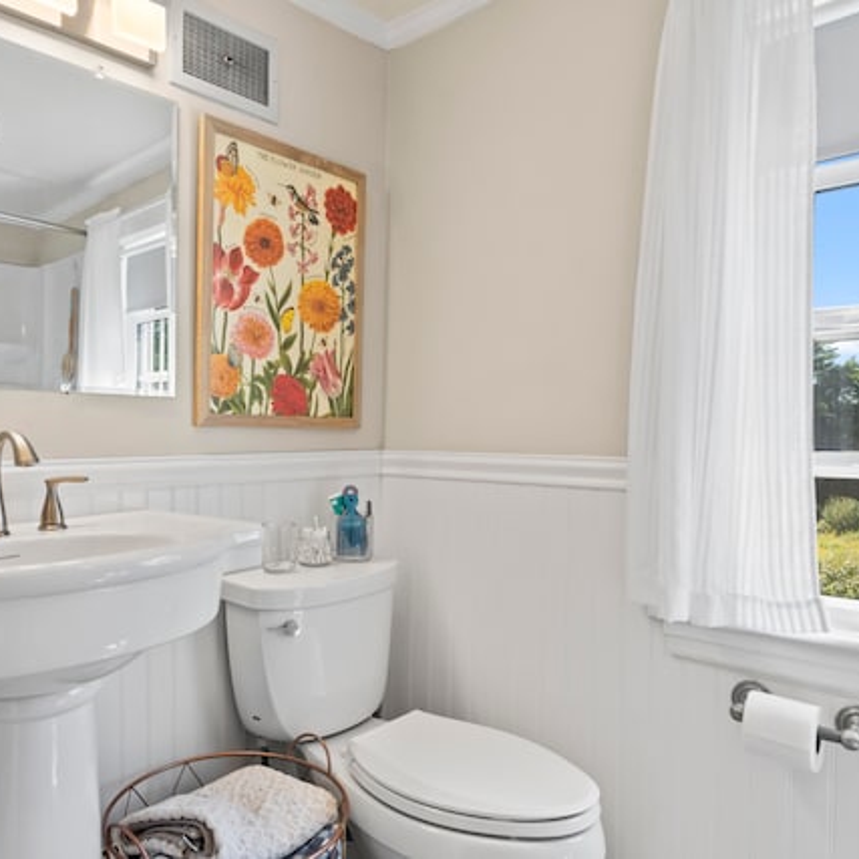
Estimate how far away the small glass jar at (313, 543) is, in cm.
177.1
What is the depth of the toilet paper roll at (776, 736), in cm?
125.3
